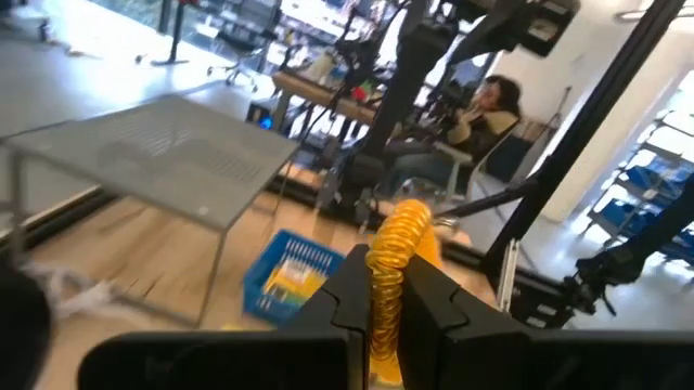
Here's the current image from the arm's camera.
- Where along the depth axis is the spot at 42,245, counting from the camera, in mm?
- The camera is 435 millimetres from the spot at 42,245.
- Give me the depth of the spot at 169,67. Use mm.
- The depth is 3980 millimetres.
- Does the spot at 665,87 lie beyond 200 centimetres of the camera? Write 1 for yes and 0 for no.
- 1
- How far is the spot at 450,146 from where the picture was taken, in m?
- About 2.292 metres from the camera.
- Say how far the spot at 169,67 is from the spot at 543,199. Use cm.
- Somewhere around 435.0 centimetres.
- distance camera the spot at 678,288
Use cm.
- That's 397.3 centimetres.
